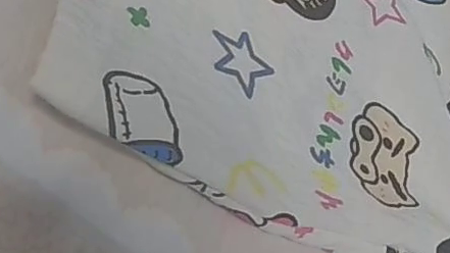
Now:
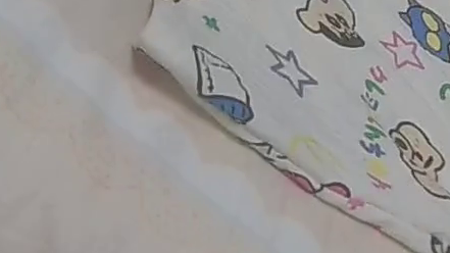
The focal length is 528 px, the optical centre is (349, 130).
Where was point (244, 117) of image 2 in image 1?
[171, 160]
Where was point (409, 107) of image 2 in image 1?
[380, 82]
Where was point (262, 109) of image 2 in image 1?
[195, 143]
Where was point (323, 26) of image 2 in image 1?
out of view
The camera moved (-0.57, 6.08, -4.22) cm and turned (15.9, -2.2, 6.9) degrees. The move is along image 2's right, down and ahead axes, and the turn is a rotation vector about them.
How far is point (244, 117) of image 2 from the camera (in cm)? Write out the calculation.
In image 1: (171, 160)
Lens distortion: too large to triangulate
Estimated depth ≈ 18.6 cm
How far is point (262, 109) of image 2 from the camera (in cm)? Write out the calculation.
In image 1: (195, 143)
Lens distortion: small
Without the rotation = (195, 143) rotated by (-15.9, 2.2, -6.9) degrees = (221, 312)
Parallax in y = 312 - 109 = 203 px
Pixels from centre = 312 - 130 = 182 px
Depth = (focal length * move down - pixels from centre * move ahead) / parallax = (528 * 6.08 - 182 * (-4.22)) / 203 = (3210.24 - (-768.04)) / 203 = 3978.28 / 203 = 19.6 cm
